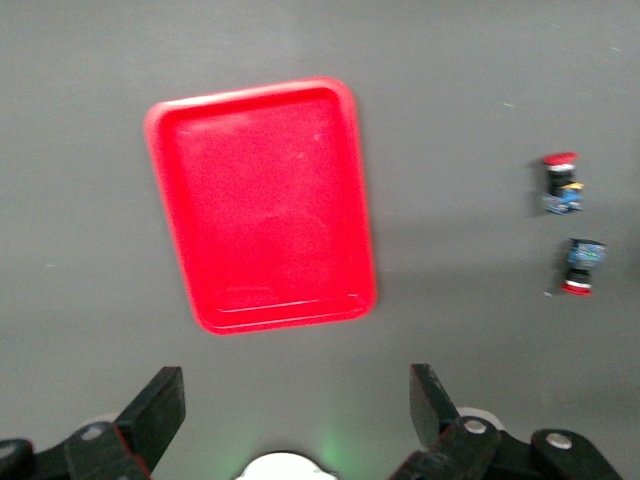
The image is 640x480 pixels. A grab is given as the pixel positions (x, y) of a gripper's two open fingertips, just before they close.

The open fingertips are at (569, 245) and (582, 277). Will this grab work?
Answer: No

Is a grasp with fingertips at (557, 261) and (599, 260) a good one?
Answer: Yes

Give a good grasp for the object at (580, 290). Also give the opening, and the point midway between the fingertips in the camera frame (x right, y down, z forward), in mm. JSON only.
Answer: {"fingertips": [[551, 260], [603, 263]], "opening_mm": 78, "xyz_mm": [370, 25, 559]}

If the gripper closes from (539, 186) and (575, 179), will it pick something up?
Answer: Yes

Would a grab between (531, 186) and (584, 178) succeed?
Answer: Yes

